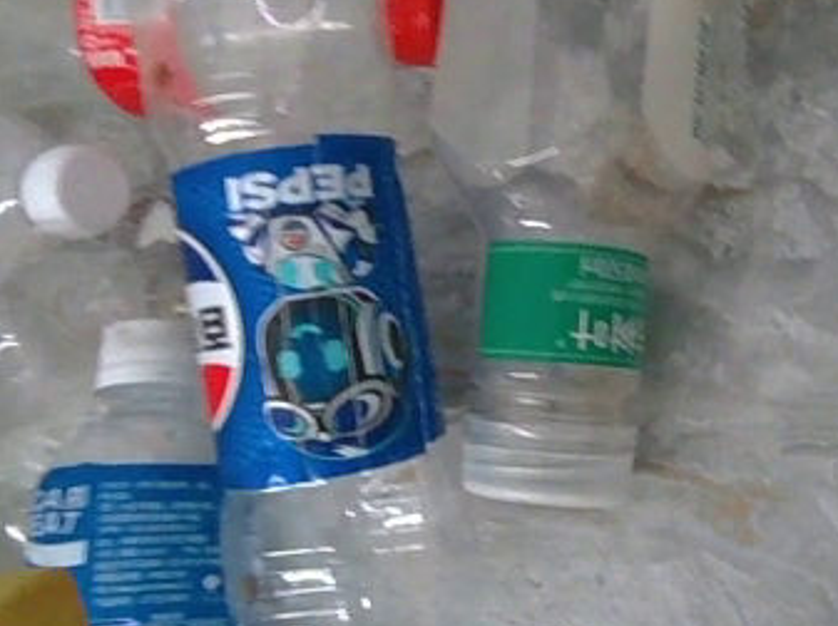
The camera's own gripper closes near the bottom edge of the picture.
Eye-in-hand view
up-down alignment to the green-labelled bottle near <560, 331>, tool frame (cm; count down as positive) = 3.7
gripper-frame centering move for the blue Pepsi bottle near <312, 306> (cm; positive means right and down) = (-5.6, 3.4)
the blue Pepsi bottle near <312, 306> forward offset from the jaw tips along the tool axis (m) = 0.123
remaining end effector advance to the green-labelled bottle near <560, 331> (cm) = 11.6
